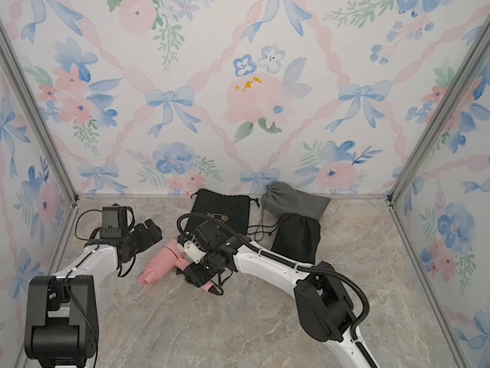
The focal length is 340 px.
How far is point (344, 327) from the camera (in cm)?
64.2
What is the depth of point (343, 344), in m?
0.629
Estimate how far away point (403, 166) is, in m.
1.163
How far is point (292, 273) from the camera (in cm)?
64.4
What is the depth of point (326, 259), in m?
1.068
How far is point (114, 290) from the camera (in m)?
0.987
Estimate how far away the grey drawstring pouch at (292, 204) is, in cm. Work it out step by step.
Opposite edges: (263, 194), (321, 214)
Actual size ≈ 20.7 cm
Size in the image = √((321 − 263)² + (214 − 194)²) = 61 px
Depth = focal length × actual size / size in the image = 340 × 20.7 / 61 = 115.4 cm
